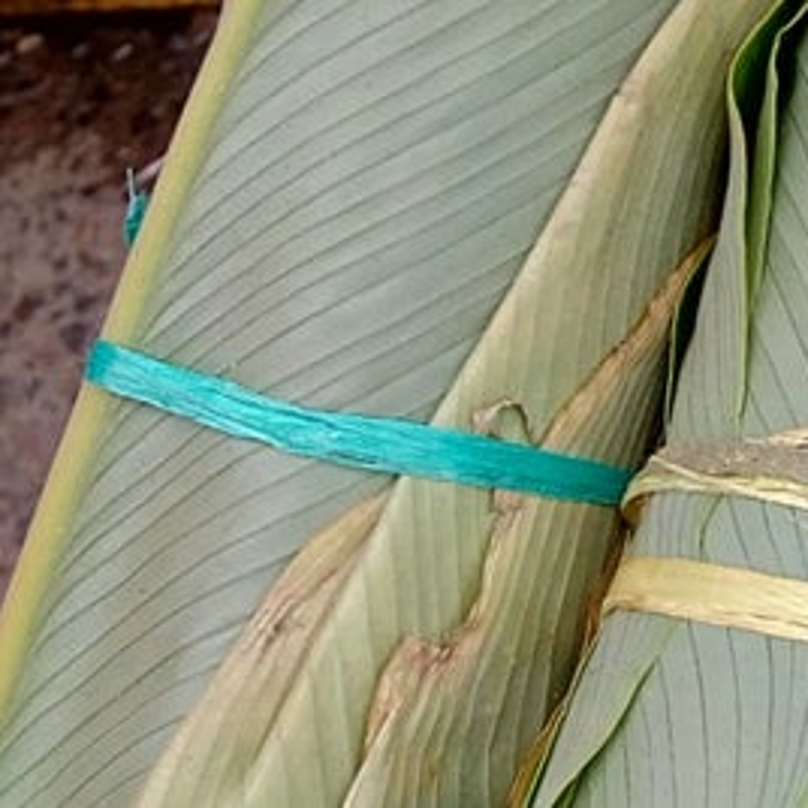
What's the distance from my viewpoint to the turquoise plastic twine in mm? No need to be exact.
621 millimeters
